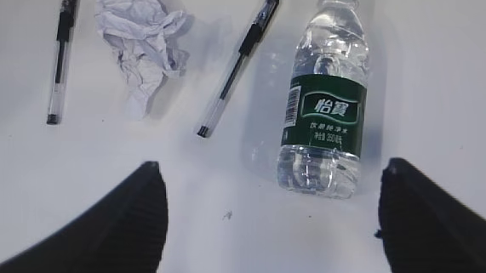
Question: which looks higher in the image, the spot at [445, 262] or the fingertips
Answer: The fingertips.

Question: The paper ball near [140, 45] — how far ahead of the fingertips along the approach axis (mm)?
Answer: 238 millimetres.

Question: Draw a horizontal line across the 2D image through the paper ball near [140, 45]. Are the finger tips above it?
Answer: No.

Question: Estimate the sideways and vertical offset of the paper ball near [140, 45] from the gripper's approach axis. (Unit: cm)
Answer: Left 10.4 centimetres / down 4.3 centimetres.

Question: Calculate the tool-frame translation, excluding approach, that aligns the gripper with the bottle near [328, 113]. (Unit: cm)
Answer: Right 4.4 centimetres / down 6.8 centimetres.

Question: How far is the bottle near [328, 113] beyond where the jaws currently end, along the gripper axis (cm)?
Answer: 16.0 centimetres.

